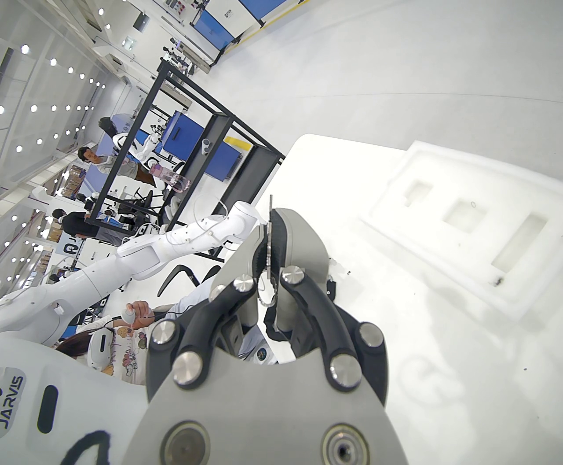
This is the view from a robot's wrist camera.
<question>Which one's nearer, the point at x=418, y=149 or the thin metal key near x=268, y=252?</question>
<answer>Going with the thin metal key near x=268, y=252.</answer>
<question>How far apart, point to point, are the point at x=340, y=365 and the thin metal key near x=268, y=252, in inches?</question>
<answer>It's about 2.7 inches.</answer>
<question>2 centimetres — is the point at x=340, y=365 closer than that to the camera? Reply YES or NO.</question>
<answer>NO.</answer>
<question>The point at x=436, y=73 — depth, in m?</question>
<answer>1.154 metres from the camera.</answer>
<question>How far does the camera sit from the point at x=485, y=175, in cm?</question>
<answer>The point at x=485, y=175 sits about 33.8 centimetres away.</answer>
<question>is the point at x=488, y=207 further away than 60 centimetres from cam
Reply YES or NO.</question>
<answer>NO.</answer>
